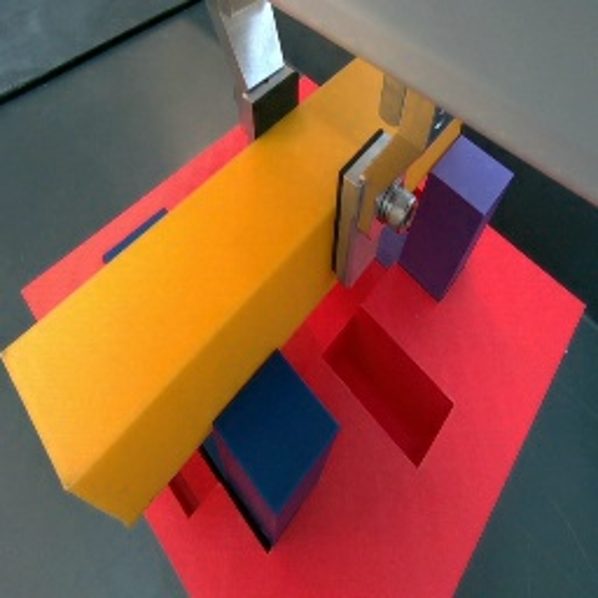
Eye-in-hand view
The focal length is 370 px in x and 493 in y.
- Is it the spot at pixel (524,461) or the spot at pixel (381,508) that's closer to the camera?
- The spot at pixel (381,508).
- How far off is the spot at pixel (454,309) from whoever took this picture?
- 20.7cm.
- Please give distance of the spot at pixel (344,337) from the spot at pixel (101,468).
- 16.2cm.
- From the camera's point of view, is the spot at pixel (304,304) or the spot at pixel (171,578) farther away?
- The spot at pixel (171,578).
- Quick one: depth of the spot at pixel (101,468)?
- 8.2cm.
